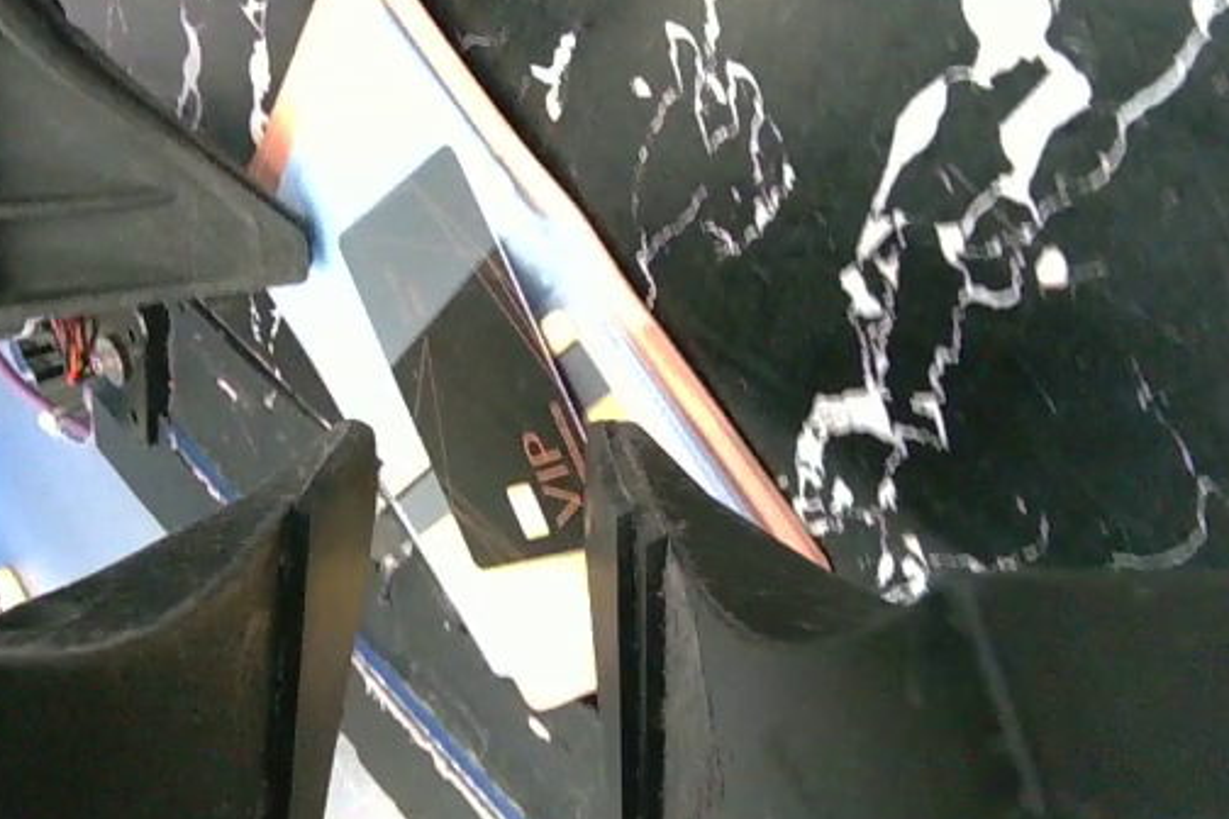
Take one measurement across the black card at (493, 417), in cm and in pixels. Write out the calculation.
True size ≈ 8.4 cm
Edge pixels: (398, 189), (550, 551)
Apparent size = √((550 - 398)² + (551 - 189)²) = 393 px
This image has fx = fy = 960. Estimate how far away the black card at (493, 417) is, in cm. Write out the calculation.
Depth = focal length × true size / apparent size = 960 × 8.4 / 393 = 20.5 cm
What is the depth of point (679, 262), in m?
0.173
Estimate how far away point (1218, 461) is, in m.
0.123
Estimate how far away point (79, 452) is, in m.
0.448
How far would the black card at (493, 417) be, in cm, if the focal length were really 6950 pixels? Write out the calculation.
Depth = focal length × true size / apparent size = 6950 × 8.4 / 393 = 148.5 cm
